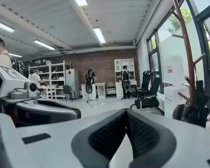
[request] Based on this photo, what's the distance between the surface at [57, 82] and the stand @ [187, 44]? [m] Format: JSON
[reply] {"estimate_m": 5.28}
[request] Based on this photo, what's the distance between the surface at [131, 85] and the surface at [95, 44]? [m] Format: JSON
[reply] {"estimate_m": 2.78}
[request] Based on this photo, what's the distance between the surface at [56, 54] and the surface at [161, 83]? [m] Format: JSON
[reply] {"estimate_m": 5.46}
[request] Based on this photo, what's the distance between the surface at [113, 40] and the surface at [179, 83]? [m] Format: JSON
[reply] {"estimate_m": 3.59}
